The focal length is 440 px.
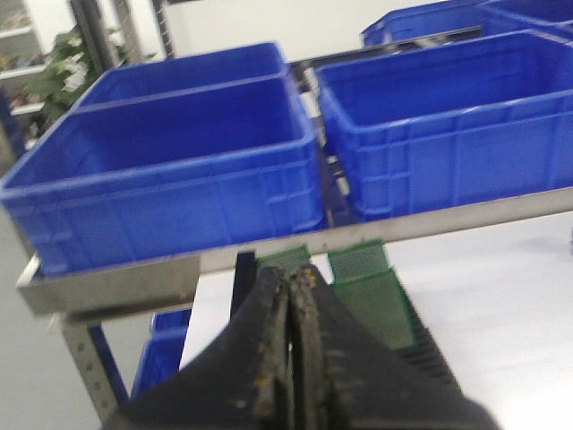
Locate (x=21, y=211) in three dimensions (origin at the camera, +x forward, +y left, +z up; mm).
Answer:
(567, 341, -21)

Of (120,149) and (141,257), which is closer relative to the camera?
(141,257)

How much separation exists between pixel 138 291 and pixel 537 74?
0.80m

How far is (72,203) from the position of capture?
569mm

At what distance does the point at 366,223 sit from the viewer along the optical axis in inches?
24.92

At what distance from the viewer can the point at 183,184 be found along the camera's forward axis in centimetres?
57.4

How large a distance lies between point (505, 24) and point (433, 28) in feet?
2.75

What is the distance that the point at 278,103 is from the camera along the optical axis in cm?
84.1

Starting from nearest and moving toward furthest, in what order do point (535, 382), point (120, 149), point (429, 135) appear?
point (535, 382) < point (429, 135) < point (120, 149)

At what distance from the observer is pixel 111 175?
21.95 inches

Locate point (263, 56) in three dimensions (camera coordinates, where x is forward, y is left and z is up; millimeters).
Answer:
(1103, 59, 346)

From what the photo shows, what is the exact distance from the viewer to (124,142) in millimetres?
856

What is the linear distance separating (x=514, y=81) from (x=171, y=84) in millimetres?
782

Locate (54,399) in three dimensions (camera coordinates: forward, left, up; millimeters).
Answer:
(1457, 768, -671)

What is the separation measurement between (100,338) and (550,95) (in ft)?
2.81

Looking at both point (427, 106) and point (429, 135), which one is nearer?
point (429, 135)

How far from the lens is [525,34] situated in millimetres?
825

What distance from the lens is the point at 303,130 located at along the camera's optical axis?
600 millimetres

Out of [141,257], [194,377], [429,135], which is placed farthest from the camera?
[141,257]

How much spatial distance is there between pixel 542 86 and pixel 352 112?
35.0cm

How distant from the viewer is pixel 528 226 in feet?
2.03

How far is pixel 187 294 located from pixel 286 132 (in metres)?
0.38

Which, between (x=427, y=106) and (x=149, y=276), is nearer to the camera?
(x=149, y=276)
